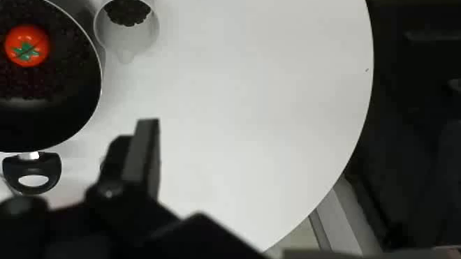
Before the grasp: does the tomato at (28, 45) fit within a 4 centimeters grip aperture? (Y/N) N
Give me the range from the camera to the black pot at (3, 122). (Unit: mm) It's roughly 757 millimeters from the lens.
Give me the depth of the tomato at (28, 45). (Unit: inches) That's 27.7 inches.
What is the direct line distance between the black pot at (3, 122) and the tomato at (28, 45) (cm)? Straight line: 13.4 centimeters.
